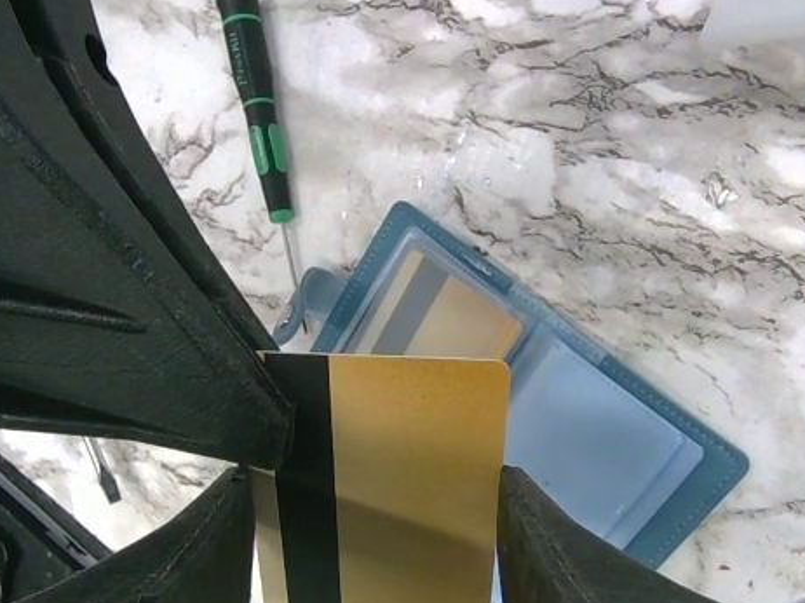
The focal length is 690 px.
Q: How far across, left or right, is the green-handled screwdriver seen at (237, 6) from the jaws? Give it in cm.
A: Left: 6.6 centimeters
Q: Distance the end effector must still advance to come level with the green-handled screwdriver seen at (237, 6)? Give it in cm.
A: 22.8 centimeters
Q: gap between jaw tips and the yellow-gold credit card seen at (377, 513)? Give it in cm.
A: 0.6 centimeters
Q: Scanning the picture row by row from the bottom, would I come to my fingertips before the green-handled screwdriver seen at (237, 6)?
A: Yes
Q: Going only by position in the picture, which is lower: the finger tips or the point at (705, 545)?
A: The point at (705, 545)
